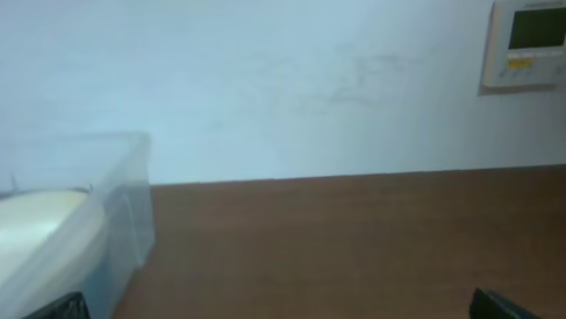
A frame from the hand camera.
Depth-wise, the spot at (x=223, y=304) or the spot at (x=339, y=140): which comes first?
spot at (x=223, y=304)
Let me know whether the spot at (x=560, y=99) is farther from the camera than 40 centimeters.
Yes
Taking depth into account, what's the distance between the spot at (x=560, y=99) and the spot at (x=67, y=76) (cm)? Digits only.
77.8
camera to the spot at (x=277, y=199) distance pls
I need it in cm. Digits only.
57.4
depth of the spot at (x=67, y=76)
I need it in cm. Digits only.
57.4
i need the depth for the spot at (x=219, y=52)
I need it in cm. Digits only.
57.3
